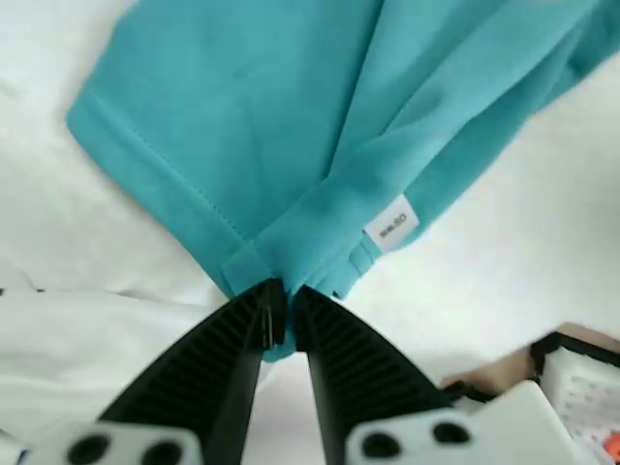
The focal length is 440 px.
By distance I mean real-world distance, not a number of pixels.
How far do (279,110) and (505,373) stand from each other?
0.18m

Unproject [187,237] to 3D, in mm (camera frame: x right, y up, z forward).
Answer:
(-49, -2, 176)

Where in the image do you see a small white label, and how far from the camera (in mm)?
[392,226], 176 mm

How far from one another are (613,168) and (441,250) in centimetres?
7.7

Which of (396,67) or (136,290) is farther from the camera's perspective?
(136,290)

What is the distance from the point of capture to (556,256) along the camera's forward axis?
0.658 ft

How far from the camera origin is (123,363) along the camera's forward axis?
19.3 cm

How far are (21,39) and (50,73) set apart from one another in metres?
0.01

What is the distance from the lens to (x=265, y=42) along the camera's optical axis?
15.8 cm

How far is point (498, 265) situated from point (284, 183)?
106 mm

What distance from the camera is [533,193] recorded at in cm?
18.6

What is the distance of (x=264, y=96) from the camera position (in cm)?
16.6

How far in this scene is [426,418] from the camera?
0.255ft

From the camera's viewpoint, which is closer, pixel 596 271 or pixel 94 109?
pixel 94 109

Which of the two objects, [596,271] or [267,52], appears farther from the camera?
[596,271]

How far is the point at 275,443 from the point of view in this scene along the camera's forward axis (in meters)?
0.25

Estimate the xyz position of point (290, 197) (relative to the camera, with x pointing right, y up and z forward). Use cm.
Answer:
(-0.8, 1.4, 17.8)

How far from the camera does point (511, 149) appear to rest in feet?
0.58
